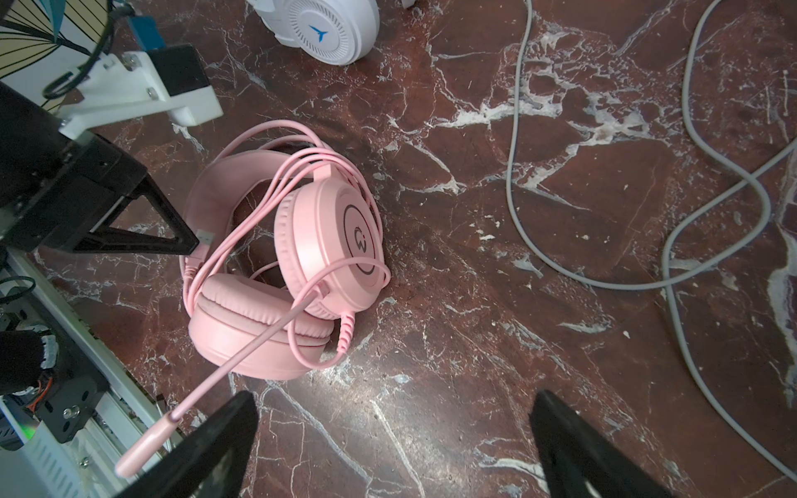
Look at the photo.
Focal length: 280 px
To back off from the white headphones near (x=333, y=28), should the gripper head right or left in the camera's view? right
Adding atmospheric haze in post, where far objects fade toward gray, which of the white headphones near (x=333, y=28) or the pink headset near (x=341, y=262) would fade more toward gray? the white headphones
